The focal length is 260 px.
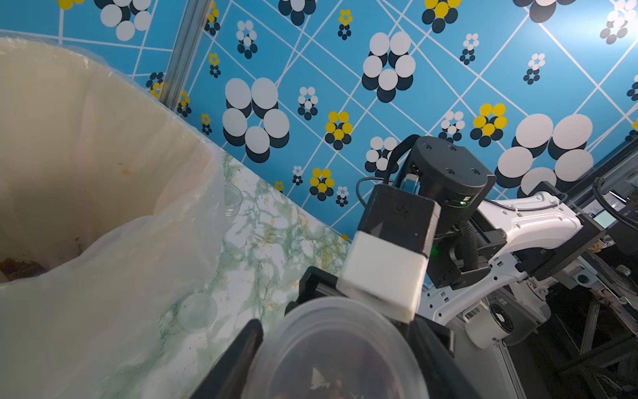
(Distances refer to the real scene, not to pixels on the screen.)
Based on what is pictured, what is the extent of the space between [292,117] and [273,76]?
11.1 centimetres

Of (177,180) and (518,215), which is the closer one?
(177,180)

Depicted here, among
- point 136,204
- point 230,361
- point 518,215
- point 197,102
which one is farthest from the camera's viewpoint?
point 197,102

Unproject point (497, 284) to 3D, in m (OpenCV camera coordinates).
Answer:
(0.287, 0.126, 0.418)

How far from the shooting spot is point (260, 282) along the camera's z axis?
0.552 m

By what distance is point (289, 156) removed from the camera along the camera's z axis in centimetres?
79.7

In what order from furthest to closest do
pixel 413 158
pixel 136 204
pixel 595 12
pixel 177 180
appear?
pixel 595 12 → pixel 136 204 → pixel 177 180 → pixel 413 158

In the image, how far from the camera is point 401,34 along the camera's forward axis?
589mm

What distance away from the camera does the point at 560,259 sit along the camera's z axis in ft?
1.210

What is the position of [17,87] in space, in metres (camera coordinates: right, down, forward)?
(-0.280, -0.098, 0.254)

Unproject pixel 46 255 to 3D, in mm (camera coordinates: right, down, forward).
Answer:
(-321, 61, 332)

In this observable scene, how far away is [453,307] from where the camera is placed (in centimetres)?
45.7

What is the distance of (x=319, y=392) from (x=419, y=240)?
6.3 centimetres

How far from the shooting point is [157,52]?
66.1 centimetres

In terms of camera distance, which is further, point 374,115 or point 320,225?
point 320,225

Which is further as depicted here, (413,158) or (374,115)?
(374,115)

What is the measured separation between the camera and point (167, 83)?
75.4 cm

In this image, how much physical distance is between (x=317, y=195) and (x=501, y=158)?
0.511m

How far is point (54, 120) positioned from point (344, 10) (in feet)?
1.860

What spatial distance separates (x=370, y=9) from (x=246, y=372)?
0.691 m

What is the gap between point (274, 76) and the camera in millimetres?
701

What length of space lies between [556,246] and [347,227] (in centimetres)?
55.3

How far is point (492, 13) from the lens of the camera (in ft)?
1.743
